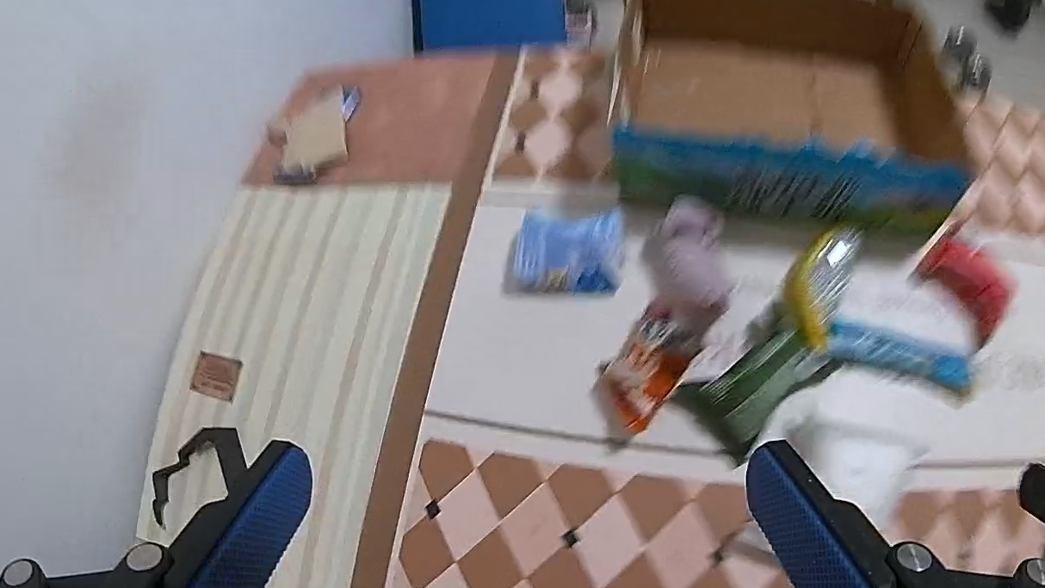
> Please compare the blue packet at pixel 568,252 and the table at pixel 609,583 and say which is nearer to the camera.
the table
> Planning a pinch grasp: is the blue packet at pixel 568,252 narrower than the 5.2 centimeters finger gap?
no
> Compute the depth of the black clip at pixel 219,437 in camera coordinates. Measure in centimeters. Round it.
50 centimeters
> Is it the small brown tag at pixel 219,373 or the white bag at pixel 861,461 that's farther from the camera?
the small brown tag
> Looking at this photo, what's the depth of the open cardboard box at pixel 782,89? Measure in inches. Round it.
22 inches
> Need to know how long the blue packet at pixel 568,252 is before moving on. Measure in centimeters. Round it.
11 centimeters
